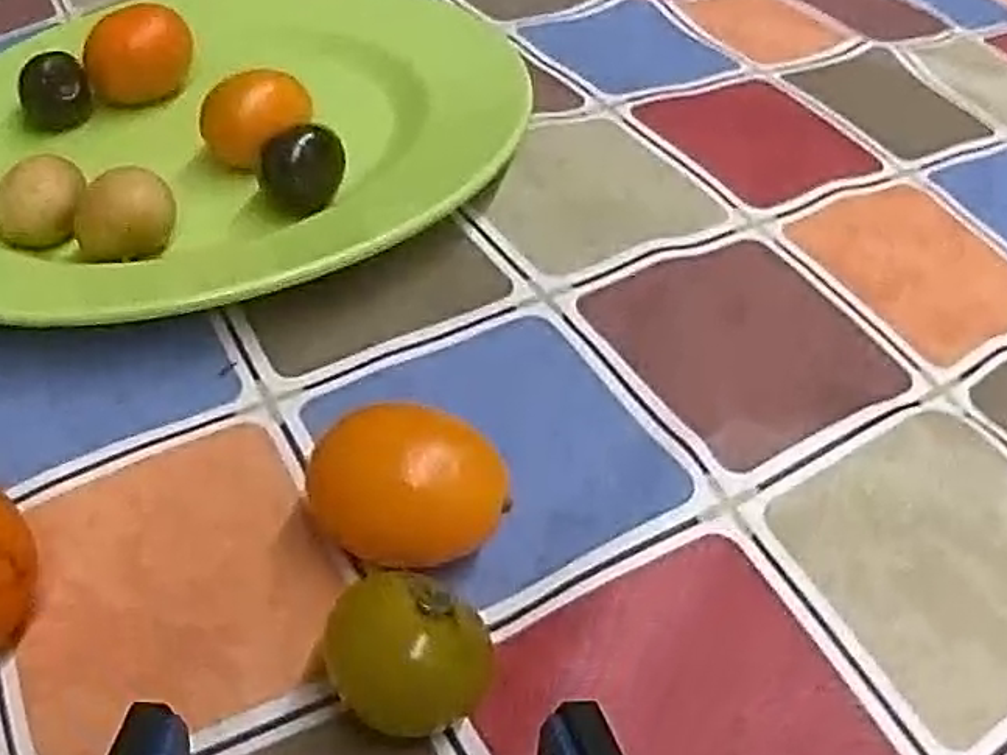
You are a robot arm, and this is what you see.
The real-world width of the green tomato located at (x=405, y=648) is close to 3 centimetres.
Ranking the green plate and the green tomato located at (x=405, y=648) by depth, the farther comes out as the green plate.
